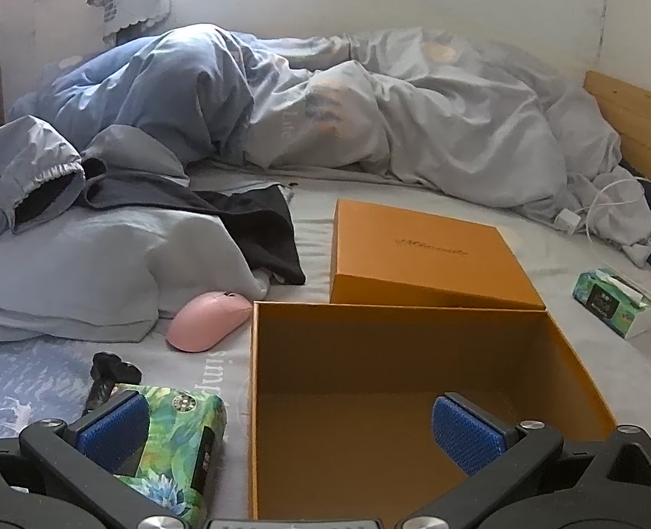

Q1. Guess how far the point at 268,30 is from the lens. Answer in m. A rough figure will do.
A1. ~1.19 meters.

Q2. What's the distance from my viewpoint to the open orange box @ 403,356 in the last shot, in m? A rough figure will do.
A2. ~0.39 meters.

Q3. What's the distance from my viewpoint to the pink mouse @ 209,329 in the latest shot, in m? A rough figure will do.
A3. ~0.45 meters.

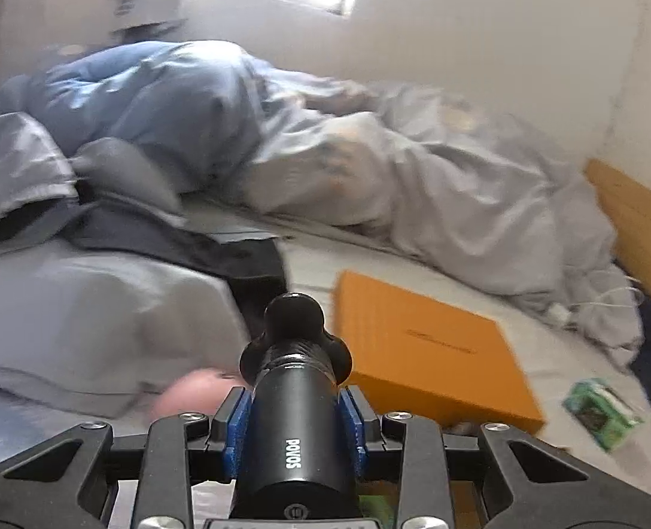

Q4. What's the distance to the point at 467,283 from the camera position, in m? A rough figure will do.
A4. ~0.89 meters.

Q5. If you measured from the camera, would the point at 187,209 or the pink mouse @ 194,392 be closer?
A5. The pink mouse @ 194,392.

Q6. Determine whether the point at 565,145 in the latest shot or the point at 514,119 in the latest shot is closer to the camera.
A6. The point at 514,119 in the latest shot.

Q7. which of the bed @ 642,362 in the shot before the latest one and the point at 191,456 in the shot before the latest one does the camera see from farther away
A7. The bed @ 642,362 in the shot before the latest one.

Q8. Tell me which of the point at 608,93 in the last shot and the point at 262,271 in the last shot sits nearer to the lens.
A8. The point at 262,271 in the last shot.

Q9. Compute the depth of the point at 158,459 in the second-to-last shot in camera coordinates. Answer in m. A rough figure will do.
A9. ~0.27 meters.

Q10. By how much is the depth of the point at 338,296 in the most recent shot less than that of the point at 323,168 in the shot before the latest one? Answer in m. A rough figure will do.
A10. 0.30 meters.

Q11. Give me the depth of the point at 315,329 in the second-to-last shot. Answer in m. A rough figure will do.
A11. ~0.36 meters.

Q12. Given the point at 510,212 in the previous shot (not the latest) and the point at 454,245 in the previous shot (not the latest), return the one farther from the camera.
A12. The point at 510,212 in the previous shot (not the latest).

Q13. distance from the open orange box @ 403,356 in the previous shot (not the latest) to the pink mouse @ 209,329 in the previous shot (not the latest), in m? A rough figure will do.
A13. ~0.20 meters.

